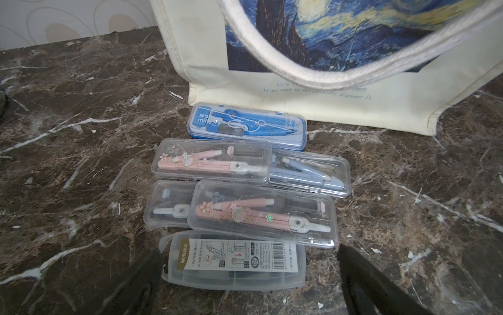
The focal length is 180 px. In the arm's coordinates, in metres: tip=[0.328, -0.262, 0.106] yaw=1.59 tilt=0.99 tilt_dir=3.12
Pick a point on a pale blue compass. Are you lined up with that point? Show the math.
Pale blue compass: at (310, 172)
Going straight down, the gripper lands at: (245, 260)
Offset right in the picture ≈ 0.077 m
Offset up in the picture ≈ 0.087 m
Picture right, in the arm's axes = (cos(yaw), sin(yaw)) = (cos(1.59), sin(1.59)) = (-0.019, 1.000)
Picture up, in the arm's axes = (-sin(yaw), cos(yaw)) = (-1.000, -0.019)
Move = offset right * picture right + offset up * picture up = 0.077 * (-0.019, 1.000) + 0.087 * (-1.000, -0.019) = (-0.088, 0.075) m
Goal = tip + move = (0.328, -0.262) + (-0.088, 0.075) = (0.240, -0.187) m
Distance to move = sqrt((-0.088)^2 + 0.075^2) = 0.116 m
Lined up (within 0.02 m)? 0.116 >= 0.02, so no
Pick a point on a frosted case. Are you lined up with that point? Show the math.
Frosted case: at (234, 261)
Going straight down, the gripper lands at: (245, 260)
Offset right in the picture ≈ -0.010 m
Offset up in the picture ≈ -0.001 m
Picture right, in the arm's axes = (cos(yaw), sin(yaw)) = (cos(1.59), sin(1.59)) = (-0.019, 1.000)
Picture up, in the arm's axes = (-sin(yaw), cos(yaw)) = (-1.000, -0.019)
Move = offset right * picture right + offset up * picture up = -0.010 * (-0.019, 1.000) + (-0.001) * (-1.000, -0.019) = (0.001, -0.010) m
Goal = tip + move = (0.328, -0.262) + (0.001, -0.010) = (0.329, -0.272) m
Distance to move = sqrt(0.001^2 + (-0.010)^2) = 0.010 m
Lined up (within 0.02 m)? 0.010 < 0.02, so yes
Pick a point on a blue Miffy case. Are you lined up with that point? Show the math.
Blue Miffy case: at (246, 125)
Going straight down, the gripper lands at: (245, 260)
Offset right in the picture ≈ 0.000 m
Offset up in the picture ≈ 0.148 m
Picture right, in the arm's axes = (cos(yaw), sin(yaw)) = (cos(1.59), sin(1.59)) = (-0.019, 1.000)
Picture up, in the arm's axes = (-sin(yaw), cos(yaw)) = (-1.000, -0.019)
Move = offset right * picture right + offset up * picture up = 0.000 * (-0.019, 1.000) + 0.148 * (-1.000, -0.019) = (-0.148, -0.003) m
Goal = tip + move = (0.328, -0.262) + (-0.148, -0.003) = (0.180, -0.265) m
Distance to move = sqrt((-0.148)^2 + (-0.003)^2) = 0.148 m
Lined up (within 0.02 m)? 0.148 >= 0.02, so no
